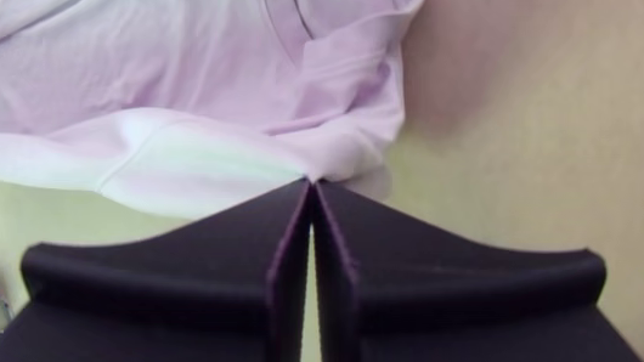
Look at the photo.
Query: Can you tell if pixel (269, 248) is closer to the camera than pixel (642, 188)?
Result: yes
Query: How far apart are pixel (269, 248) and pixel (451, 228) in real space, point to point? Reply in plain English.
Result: Looks like 9.0 inches.
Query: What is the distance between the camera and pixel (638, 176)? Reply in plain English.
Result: That's 8.6 inches.
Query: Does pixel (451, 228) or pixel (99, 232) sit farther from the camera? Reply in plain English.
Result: Pixel (99, 232) lies farther out.
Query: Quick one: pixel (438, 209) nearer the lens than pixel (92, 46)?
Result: yes
